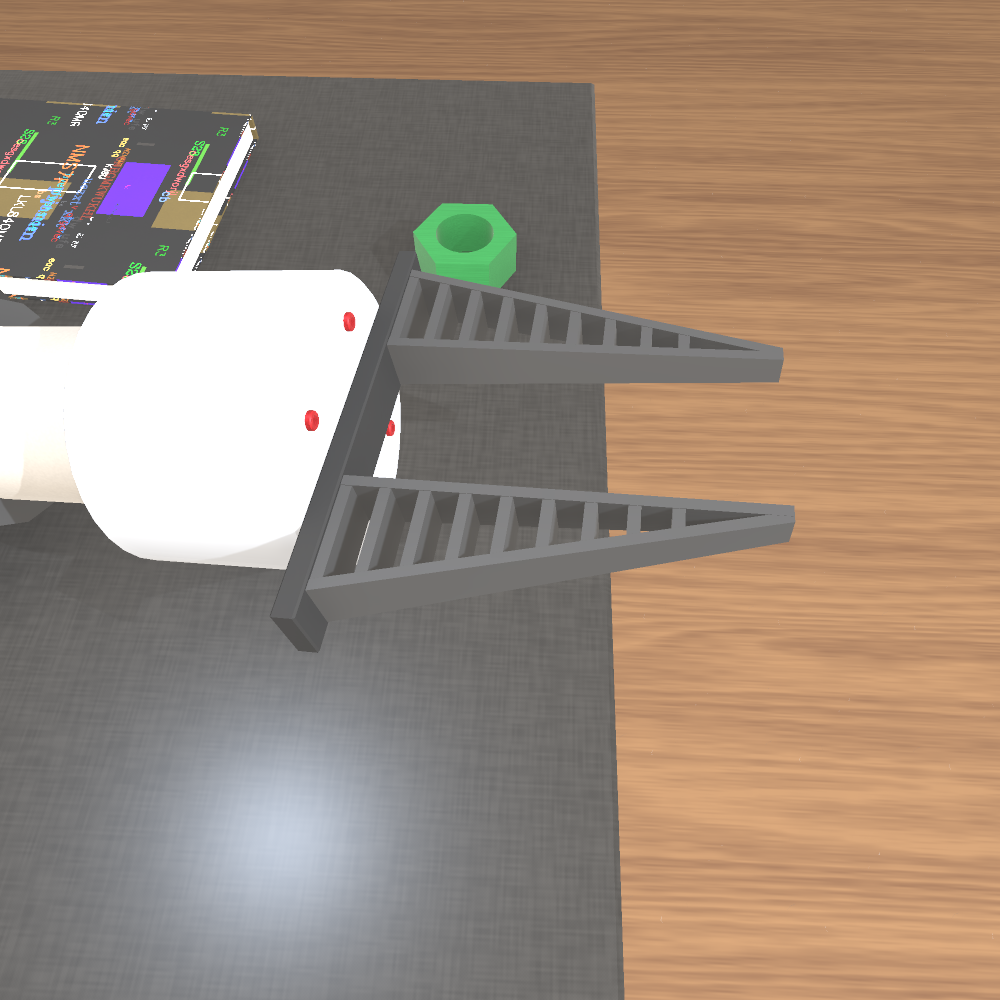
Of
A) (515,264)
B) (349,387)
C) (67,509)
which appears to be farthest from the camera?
(515,264)

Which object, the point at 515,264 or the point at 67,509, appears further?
the point at 515,264

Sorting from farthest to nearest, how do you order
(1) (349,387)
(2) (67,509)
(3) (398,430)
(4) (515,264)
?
(4) (515,264), (2) (67,509), (3) (398,430), (1) (349,387)

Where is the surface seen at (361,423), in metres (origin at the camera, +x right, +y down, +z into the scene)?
(-0.036, -0.020, 0.199)

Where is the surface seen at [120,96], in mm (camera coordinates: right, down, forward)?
(-207, -220, 420)

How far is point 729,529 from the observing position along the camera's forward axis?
17.0 centimetres

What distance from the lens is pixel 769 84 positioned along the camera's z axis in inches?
62.30

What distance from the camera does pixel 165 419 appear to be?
6.93 inches

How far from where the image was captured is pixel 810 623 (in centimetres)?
95.9

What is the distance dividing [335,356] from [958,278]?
139.1 centimetres

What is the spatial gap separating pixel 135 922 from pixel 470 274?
0.255 metres

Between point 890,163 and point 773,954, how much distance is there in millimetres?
1357

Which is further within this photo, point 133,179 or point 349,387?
point 133,179

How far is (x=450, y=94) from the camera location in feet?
1.379

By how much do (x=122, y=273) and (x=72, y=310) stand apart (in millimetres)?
30

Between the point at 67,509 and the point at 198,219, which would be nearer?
the point at 67,509

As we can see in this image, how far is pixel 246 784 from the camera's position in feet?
0.756

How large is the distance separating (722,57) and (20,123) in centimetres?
162.5

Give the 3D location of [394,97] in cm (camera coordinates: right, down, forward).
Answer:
(-5.7, -21.9, 41.9)

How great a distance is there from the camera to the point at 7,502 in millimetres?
234

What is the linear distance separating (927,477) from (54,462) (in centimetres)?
112.4

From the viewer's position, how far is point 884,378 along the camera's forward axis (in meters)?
1.168

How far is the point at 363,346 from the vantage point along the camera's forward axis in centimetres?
21.4
